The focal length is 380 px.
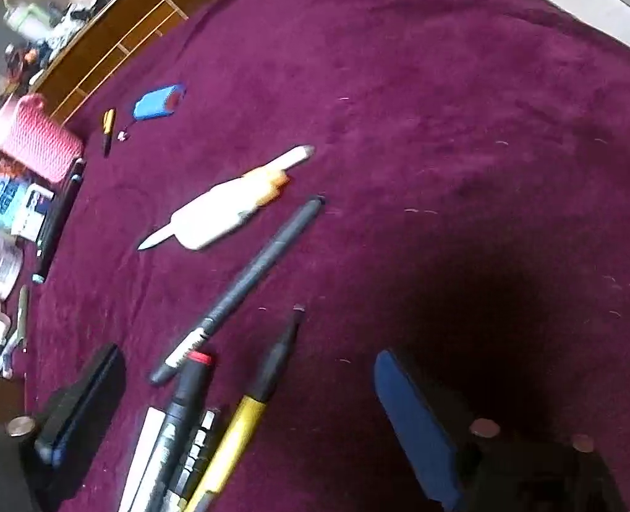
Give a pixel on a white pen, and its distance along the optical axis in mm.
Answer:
[133, 487], 157 mm

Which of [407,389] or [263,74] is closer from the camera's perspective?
[407,389]

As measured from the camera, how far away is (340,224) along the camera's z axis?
189 millimetres

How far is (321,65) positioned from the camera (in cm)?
26.0

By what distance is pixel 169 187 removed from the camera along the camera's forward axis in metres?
0.29

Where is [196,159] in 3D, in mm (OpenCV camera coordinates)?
(-93, -78, 285)

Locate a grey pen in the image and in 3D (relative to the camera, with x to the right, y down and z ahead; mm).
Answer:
[250,277], at (-33, 11, 196)

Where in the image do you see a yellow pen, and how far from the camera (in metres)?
(232, 444), 0.154 metres

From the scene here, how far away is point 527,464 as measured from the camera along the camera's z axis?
65mm

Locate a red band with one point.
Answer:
(201,358)

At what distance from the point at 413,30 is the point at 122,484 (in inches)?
13.83

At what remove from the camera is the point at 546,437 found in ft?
0.34

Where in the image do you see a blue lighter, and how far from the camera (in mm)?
(157, 104), 348 mm

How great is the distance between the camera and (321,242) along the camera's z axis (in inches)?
7.51

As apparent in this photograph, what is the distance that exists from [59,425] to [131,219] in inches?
10.22

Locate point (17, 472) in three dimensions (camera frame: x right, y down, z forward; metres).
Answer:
(-0.055, 0.044, 0.047)

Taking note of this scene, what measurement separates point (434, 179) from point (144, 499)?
0.21m

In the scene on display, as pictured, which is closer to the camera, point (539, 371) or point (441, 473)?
point (441, 473)

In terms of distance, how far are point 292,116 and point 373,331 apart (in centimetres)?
16.0

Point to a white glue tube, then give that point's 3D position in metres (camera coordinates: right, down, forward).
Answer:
(225,209), at (-0.050, -0.026, 0.208)

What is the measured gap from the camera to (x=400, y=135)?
194 millimetres

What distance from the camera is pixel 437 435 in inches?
3.12

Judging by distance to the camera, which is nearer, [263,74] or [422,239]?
[422,239]
